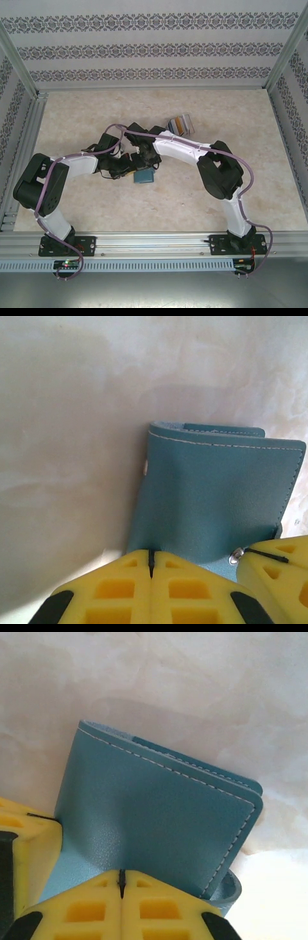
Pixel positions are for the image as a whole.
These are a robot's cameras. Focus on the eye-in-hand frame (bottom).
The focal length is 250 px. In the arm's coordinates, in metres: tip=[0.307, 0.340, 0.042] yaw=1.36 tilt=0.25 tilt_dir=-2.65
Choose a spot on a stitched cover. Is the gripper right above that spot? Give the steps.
Stitched cover: pixel (160, 818)
Where the gripper would land: (133, 844)
Error right in the image ≈ 0.013 m
Error up in the image ≈ 0.026 m
Image right, in the arm's axes = (cos(yaw), sin(yaw)) = (cos(1.36), sin(1.36)) = (0.209, 0.978)
Image up, in the arm's axes = (-sin(yaw), cos(yaw)) = (-0.978, 0.209)
Move = error right * image right + error up * image up = 0.013 * (0.209, 0.978) + 0.026 * (-0.978, 0.209) = (-0.023, 0.018) m
Target = tip + move = (0.307, 0.340) + (-0.023, 0.018) = (0.284, 0.358) m
Distance to move = sqrt((-0.023)^2 + 0.018^2) = 0.029 m
Lined up (within 0.02 m)? 0.029 >= 0.02, so no
